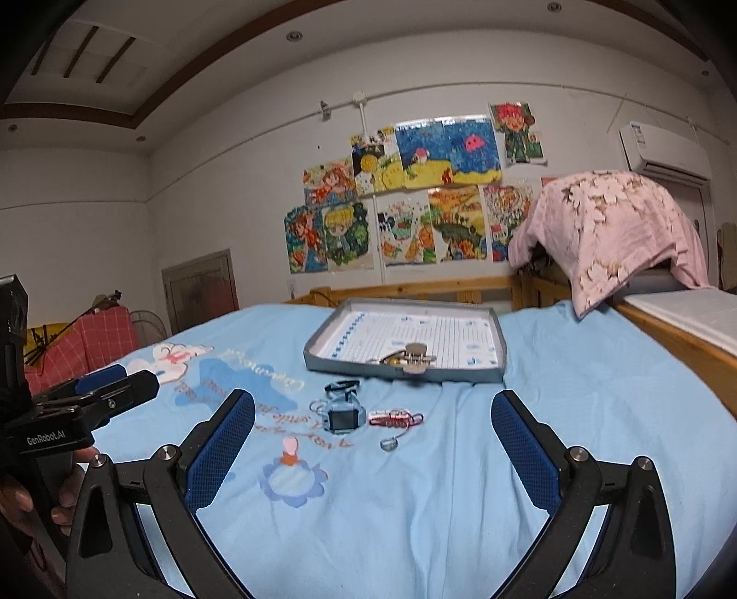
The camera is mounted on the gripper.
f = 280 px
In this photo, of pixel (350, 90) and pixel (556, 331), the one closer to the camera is pixel (556, 331).
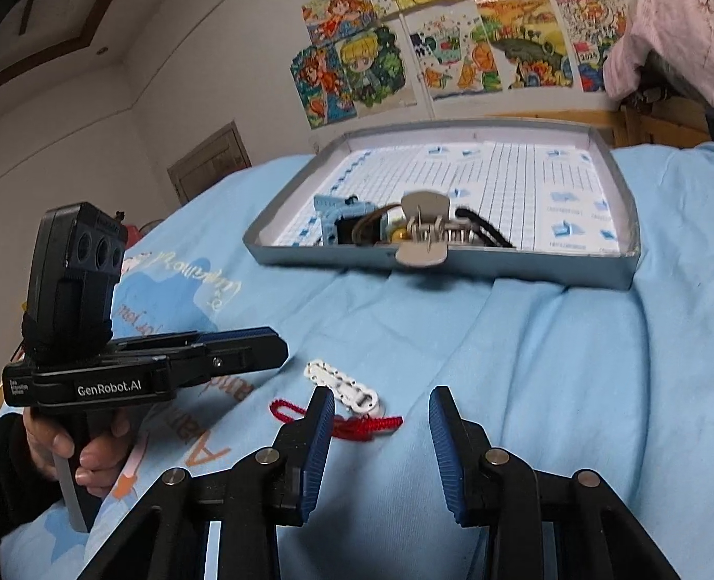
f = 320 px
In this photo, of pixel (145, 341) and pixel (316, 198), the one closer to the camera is pixel (145, 341).
